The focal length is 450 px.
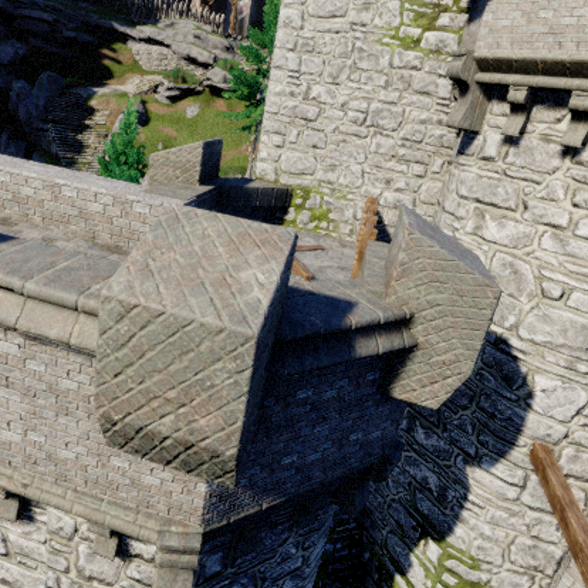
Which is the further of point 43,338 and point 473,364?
point 473,364

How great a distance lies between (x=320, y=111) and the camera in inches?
422

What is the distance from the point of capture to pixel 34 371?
484 cm

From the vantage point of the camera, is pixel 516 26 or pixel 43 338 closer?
pixel 43 338

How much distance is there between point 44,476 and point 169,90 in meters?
34.8

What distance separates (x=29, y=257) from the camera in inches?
195

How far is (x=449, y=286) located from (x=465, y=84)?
5.24 m

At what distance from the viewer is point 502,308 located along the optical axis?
912cm

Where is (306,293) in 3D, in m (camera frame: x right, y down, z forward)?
(0.13, -0.03, 5.58)

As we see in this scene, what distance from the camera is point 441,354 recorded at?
19.4ft

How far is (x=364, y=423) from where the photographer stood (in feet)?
21.0

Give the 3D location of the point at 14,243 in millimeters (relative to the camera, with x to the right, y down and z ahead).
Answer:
(-3376, -617, 5216)

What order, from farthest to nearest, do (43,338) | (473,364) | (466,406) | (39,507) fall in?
(466,406) → (39,507) → (473,364) → (43,338)

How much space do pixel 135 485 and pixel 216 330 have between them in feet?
9.27

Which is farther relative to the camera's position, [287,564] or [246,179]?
[246,179]

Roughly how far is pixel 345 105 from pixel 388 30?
181cm

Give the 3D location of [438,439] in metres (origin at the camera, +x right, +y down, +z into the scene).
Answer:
(3.15, 3.17, 10.71)

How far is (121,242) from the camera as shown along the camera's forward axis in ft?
28.1

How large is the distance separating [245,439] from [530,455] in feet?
24.3

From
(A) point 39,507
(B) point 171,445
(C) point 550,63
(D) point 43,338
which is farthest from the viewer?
(C) point 550,63

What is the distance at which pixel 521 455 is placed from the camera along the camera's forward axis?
371 inches

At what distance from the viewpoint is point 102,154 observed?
31.3m

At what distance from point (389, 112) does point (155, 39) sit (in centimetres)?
3712
